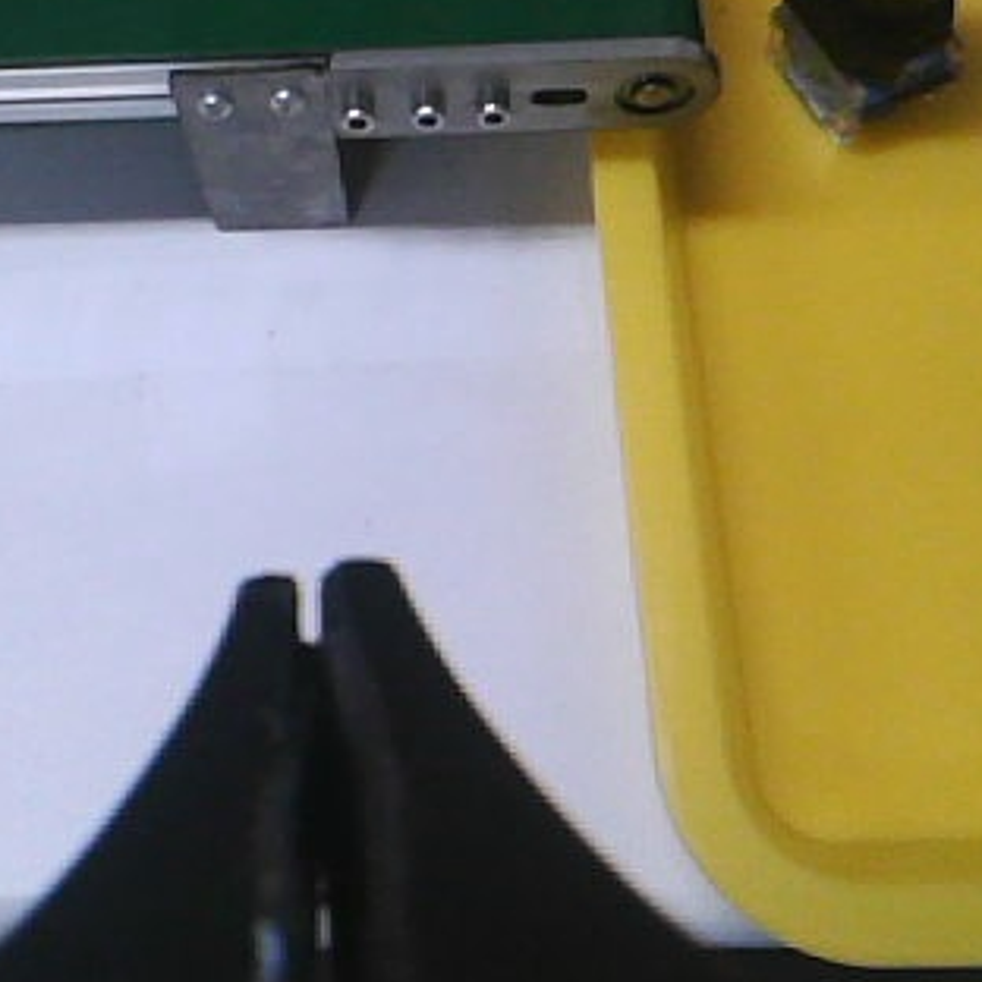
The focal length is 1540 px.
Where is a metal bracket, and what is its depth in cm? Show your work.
Location: (269, 130)
Edge pixels: (189, 152), (710, 102)
Size in pixels = √((710 - 189)² + (152 - 102)²) = 523 px
Actual size ≈ 11.5 cm
Distance from the camera = focal length · actual size / size in pixels = 1540 · 11.5 / 523 = 33.9 cm
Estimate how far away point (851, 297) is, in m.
0.359
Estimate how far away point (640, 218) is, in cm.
34.4
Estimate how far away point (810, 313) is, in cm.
35.9
